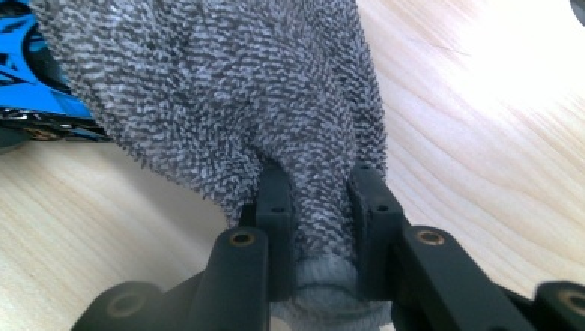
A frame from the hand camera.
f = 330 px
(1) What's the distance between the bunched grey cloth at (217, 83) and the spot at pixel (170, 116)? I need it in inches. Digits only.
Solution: 0.6
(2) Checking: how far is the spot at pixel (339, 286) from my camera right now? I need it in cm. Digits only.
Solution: 8.1
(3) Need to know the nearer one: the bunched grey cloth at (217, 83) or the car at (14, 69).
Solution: bunched grey cloth
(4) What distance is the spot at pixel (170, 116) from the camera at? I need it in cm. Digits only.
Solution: 8.5
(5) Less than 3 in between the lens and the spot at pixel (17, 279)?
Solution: No.
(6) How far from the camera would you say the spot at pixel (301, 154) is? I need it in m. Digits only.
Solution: 0.091
